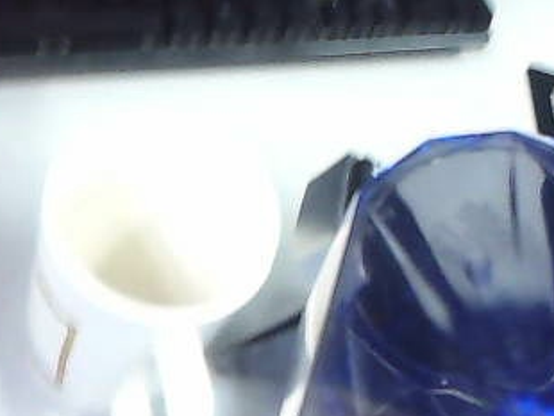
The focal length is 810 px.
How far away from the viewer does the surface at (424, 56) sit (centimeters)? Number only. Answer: 57.3
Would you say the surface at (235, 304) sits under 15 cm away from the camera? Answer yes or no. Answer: No
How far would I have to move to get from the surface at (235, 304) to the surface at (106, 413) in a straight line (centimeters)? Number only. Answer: 12.3
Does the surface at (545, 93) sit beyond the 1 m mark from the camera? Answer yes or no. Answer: No
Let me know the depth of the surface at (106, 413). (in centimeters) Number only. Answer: 37.8
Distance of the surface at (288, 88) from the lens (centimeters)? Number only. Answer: 51.2
